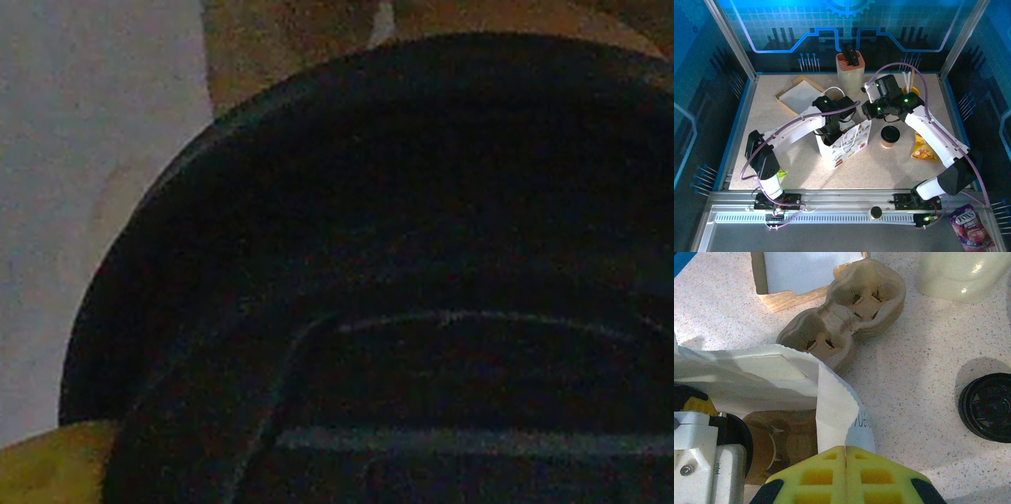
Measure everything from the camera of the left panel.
Input: What depth does the camera see the black lid near (501, 387) at?
Output: About 72 millimeters from the camera.
Input: Give me the depth of point (510, 250).
Output: Somewhere near 71 millimeters.
Input: how far away is point (541, 112) from the black lid near (501, 387)
Output: It's about 23 millimeters.
Input: How far from the camera would you say point (611, 338) is?
Output: That's 69 millimeters.
Input: Let me know the depth of point (541, 112).
Output: The depth is 79 millimeters.
Input: How far would I have to move to get from point (510, 250) to point (329, 353) in a straight line?
Output: About 15 millimeters, straight-line.
